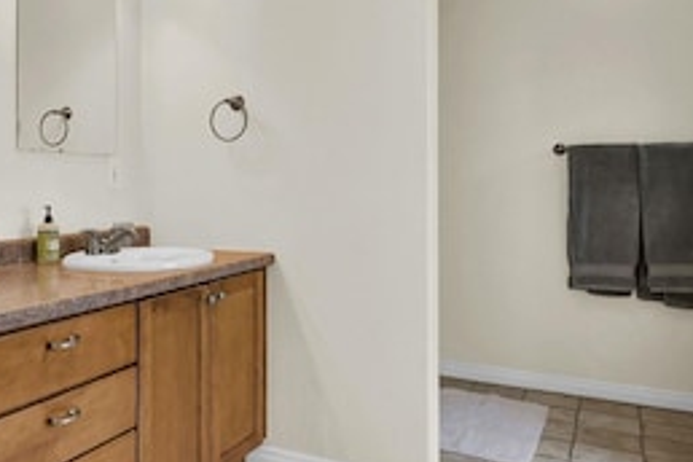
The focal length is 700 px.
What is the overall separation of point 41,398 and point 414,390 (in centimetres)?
140

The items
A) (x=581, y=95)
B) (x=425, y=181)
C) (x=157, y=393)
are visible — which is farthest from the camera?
(x=581, y=95)

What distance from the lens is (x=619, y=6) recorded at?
3.79 m

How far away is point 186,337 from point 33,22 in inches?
46.4

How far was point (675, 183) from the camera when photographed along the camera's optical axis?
12.3 ft

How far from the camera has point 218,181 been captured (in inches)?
107

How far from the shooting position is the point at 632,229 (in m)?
3.82

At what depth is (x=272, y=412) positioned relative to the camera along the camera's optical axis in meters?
2.73

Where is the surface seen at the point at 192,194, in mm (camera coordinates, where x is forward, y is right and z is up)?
(2763, -635, 148)

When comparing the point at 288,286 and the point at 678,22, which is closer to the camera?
the point at 288,286

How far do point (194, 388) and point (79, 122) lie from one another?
1048 millimetres

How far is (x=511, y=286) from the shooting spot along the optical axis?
4.10 meters

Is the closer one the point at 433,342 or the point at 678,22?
the point at 433,342

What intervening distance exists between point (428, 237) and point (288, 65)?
2.62 feet

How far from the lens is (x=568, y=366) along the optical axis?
159 inches

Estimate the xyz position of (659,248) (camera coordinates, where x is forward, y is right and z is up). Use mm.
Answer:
(3807, 1406, -62)

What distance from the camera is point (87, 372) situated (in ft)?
5.47

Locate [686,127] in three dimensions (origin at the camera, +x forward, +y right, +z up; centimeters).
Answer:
(377, 152, 51)

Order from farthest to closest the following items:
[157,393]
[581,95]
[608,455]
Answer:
[581,95] → [608,455] → [157,393]

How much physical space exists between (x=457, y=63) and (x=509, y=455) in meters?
2.06

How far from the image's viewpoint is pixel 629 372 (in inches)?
156

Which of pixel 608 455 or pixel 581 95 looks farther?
pixel 581 95

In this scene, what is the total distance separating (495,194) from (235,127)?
1.85 metres
